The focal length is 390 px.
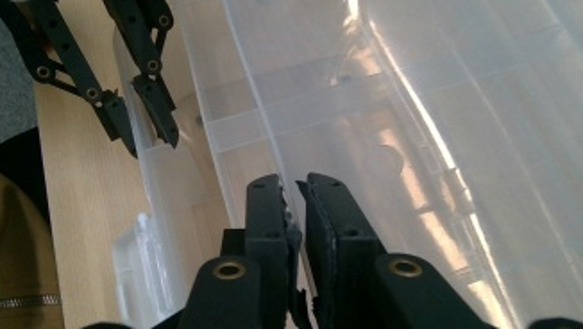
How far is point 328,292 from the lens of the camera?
0.261ft

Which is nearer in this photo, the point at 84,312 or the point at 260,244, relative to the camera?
the point at 260,244

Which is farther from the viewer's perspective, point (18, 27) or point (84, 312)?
point (84, 312)

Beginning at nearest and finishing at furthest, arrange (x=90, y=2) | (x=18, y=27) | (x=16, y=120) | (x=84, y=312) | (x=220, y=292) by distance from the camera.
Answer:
(x=220, y=292)
(x=18, y=27)
(x=84, y=312)
(x=90, y=2)
(x=16, y=120)

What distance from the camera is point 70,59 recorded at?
0.564 ft

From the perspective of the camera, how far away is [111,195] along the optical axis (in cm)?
28.0

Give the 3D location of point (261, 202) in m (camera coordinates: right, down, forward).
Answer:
(-0.007, 0.009, 0.093)

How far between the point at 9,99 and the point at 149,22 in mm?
1046

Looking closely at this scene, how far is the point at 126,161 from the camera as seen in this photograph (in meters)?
0.29

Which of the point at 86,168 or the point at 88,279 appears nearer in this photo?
the point at 88,279

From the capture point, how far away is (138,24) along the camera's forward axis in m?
0.18

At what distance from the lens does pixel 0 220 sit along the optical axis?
0.28 metres

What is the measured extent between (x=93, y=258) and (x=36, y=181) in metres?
0.15

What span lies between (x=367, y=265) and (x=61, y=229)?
0.27 metres

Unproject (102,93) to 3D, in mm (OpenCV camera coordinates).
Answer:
(-92, -34, 183)

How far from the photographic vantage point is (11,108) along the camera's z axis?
38.17 inches

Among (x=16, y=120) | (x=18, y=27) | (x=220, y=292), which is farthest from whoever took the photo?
(x=16, y=120)

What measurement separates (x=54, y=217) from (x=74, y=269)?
4.3cm

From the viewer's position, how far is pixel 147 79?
0.643 feet

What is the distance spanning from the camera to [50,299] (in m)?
0.28

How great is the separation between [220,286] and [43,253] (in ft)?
0.99

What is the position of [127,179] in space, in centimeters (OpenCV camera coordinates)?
(-12.4, 1.2, 28.5)

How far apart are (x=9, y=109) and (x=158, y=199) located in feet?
3.43
